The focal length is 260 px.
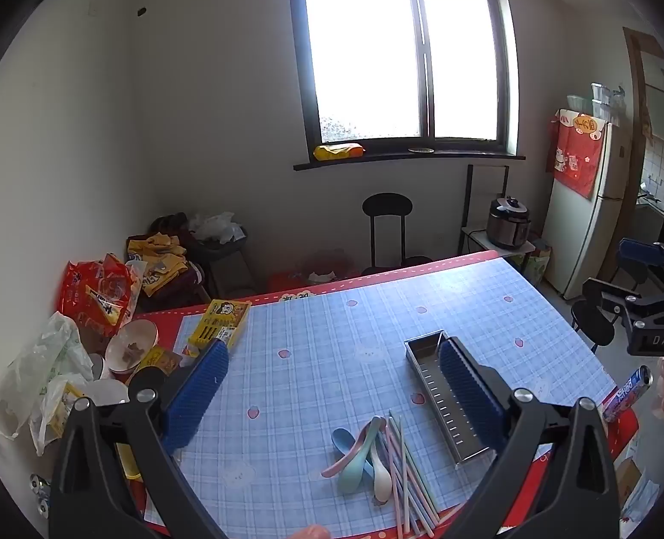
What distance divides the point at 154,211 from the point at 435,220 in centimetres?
162.7

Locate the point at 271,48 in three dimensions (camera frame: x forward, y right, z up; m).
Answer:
(0.896, -0.288, 1.045)

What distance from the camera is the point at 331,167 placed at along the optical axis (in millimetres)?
1268

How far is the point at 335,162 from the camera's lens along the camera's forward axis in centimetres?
124.6

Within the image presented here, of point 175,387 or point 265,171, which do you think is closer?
point 175,387

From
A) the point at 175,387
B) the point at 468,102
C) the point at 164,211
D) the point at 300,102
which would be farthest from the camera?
the point at 468,102

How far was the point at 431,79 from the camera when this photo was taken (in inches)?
45.52

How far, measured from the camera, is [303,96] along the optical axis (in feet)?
3.625

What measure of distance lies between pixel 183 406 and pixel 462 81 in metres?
1.884

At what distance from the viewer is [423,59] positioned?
1.085 m

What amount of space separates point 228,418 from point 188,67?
4.645 feet

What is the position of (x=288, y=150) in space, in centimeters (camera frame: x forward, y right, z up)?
(119.3, -21.2, 58.3)

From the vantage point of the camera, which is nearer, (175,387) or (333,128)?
(175,387)

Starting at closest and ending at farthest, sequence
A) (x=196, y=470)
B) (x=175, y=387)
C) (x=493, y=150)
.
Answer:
(x=175, y=387), (x=196, y=470), (x=493, y=150)

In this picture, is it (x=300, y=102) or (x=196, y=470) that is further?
(x=300, y=102)

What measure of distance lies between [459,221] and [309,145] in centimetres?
107.2

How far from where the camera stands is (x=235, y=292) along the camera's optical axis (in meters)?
1.480

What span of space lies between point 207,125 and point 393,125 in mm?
1002

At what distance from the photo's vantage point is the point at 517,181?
4.851 ft

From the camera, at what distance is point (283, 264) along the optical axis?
1.506 metres

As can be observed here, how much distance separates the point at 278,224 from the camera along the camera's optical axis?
54.13 inches

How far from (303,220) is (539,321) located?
46.53 inches

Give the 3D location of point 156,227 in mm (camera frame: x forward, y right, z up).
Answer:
(1033, -826, 195)
